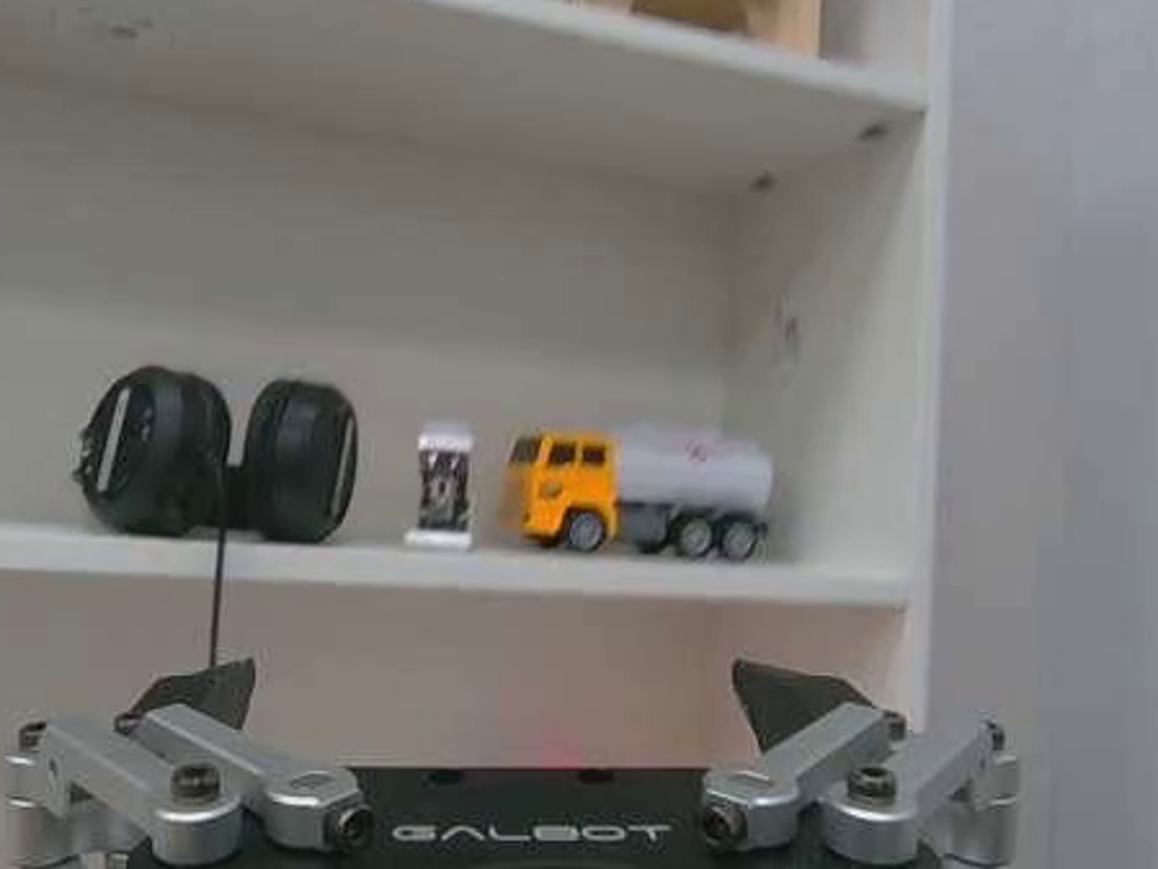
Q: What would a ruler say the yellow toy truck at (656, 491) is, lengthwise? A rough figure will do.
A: approx. 20 cm
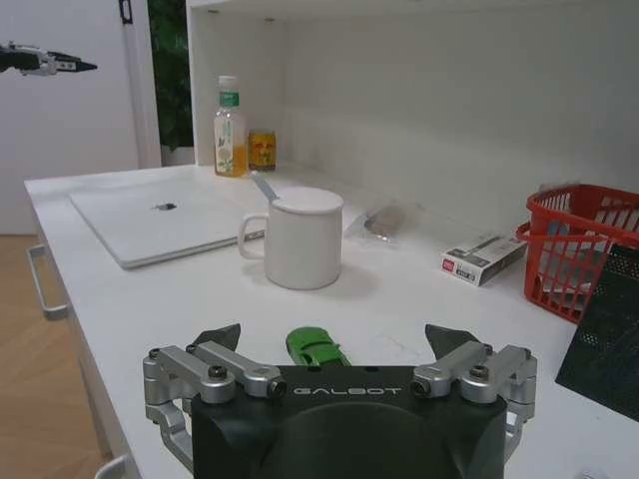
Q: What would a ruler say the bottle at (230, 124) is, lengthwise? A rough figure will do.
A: approx. 20 cm
